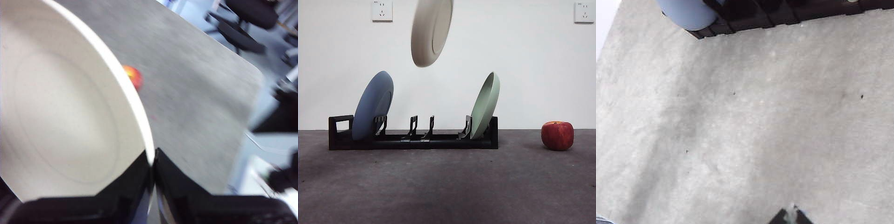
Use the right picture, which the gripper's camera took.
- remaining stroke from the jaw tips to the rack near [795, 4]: 394 mm
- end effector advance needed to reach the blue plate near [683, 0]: 404 mm
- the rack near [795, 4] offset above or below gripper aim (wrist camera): 99 mm up
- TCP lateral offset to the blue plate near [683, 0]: 157 mm left
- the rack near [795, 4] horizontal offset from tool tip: 3 mm right
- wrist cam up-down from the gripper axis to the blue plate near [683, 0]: 104 mm up
